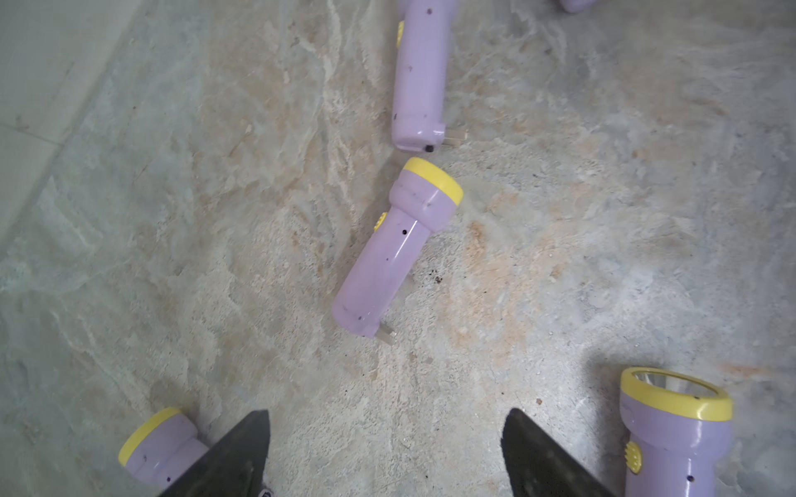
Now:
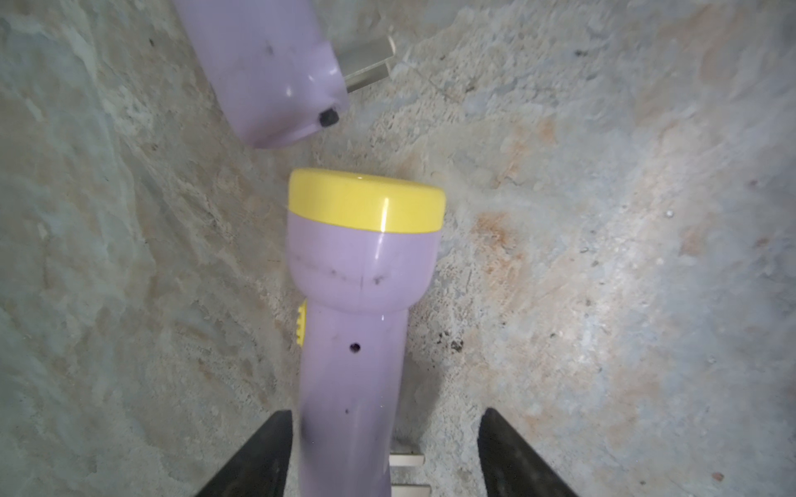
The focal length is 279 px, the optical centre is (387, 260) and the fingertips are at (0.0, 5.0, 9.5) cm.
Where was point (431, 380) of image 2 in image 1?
[418, 293]
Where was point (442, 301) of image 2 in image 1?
[440, 254]
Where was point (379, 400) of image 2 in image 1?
[402, 263]
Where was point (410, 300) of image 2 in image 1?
[436, 225]
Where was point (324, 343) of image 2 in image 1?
[392, 225]
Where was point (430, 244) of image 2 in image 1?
[452, 208]
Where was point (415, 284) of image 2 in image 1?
[439, 222]
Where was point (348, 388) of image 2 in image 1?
[393, 252]
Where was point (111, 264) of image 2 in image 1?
[277, 162]
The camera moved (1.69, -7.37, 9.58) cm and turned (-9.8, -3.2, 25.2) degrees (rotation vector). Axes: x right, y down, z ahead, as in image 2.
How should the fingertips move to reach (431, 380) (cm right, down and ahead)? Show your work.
Match in image 1: (418, 293)
Lens distortion: small
With the camera's turn undone = (418, 293) rotated by (9.8, 3.2, -25.2) degrees = (434, 227)
Disparity in y = 227 - 380 = -153 px
Pixels from centre = 227 - 260 = -33 px
Depth = (focal length × move down - pixels from centre × move ahead) / disparity = (279 × (-7.37) - (-33) × 9.58) / (-153) = (-2056.23 - (-316.14)) / (-153) = -1740.09 / (-153) = 11.4 cm
Right of the camera ≈ 1.8 cm
Down from the camera ≈ 4.6 cm
Offset = (right, down, depth) - fingertips = (1.8, 4.6, 11.4) - (0.0, 5.0, 9.5) = (1.8, -0.4, 1.9) cm
Would the fingertips close on that exact spot? no
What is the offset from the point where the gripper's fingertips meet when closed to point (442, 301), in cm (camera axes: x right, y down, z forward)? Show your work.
Match in image 1: (440, 254)
Lens distortion: small
With the camera's turn undone = (440, 254) rotated by (9.8, 3.2, -25.2) degrees = (439, 180)
Disparity in y = 180 - 301 = -121 px
Pixels from centre = 180 - 260 = -80 px
Depth = (focal length × move down - pixels from centre × move ahead) / disparity = (279 × (-7.37) - (-80) × 9.58) / (-121) = (-2056.23 - (-766.4)) / (-121) = -1289.83 / (-121) = 10.7 cm
Right of the camera = (x - centre x) × depth / focal length = (442 - 387) × 10.7 / 279 = 2.1 cm
Down from the camera = (y - centre y) × depth / focal length = (301 - 260) × 10.7 / 279 = 1.6 cm
Offset = (right, down, depth) - fingertips = (2.1, 1.6, 10.7) - (0.0, 5.0, 9.5) = (2.1, -3.4, 1.2) cm
Would the fingertips close on that exact spot? no
